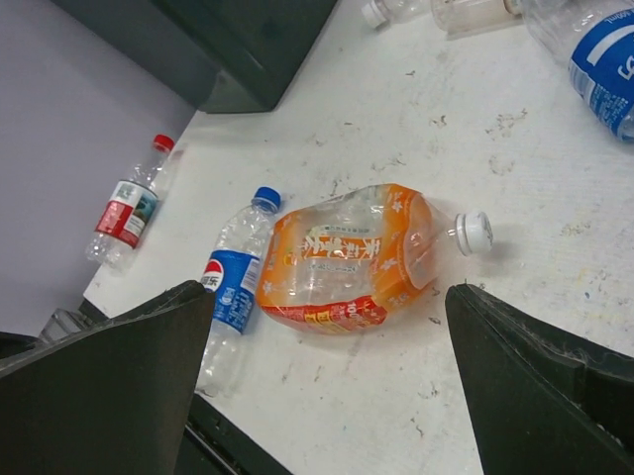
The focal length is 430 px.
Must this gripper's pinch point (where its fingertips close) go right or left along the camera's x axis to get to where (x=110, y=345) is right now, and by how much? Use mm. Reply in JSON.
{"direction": "left", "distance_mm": 46}

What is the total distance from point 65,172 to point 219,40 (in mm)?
354

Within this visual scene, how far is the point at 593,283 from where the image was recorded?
277 millimetres

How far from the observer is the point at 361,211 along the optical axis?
36.8cm

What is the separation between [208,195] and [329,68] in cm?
24.8

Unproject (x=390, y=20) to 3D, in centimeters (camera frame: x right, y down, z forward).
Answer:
(9.7, -28.4, 55.4)

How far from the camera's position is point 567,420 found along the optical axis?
0.237 feet

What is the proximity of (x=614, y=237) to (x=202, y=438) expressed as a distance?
0.397 metres

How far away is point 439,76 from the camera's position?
45.9cm

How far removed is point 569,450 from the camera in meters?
0.072

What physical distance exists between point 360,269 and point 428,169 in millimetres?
132

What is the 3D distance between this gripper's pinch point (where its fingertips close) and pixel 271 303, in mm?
215

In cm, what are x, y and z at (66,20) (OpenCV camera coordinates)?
(-37.8, -32.9, 66.1)

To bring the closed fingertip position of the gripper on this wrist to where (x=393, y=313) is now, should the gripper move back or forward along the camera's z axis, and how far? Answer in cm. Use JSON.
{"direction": "forward", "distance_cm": 17.5}

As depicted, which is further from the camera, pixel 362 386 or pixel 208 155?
pixel 208 155

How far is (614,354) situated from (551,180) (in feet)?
0.940

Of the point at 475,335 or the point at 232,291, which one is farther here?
the point at 232,291

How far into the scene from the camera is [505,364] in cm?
9.8

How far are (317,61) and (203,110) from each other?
0.772 feet

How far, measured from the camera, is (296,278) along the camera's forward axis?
1.173 ft

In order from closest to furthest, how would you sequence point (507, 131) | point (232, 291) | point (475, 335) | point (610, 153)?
point (475, 335)
point (610, 153)
point (507, 131)
point (232, 291)

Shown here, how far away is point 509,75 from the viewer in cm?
40.2

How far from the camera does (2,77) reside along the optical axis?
62.1 cm

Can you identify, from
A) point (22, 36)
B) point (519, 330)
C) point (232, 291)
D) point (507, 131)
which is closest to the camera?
point (519, 330)

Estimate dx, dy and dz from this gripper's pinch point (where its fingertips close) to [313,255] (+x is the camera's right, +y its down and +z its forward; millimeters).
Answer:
(-6, -3, 210)

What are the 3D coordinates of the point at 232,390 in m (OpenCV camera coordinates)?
(-0.083, 0.150, 0.425)
